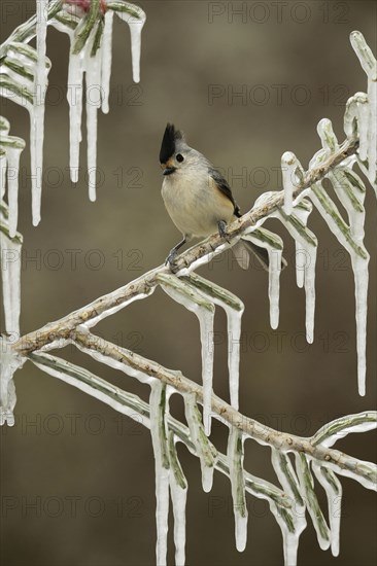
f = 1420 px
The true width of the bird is 6 cm.
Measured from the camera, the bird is 123 cm away.
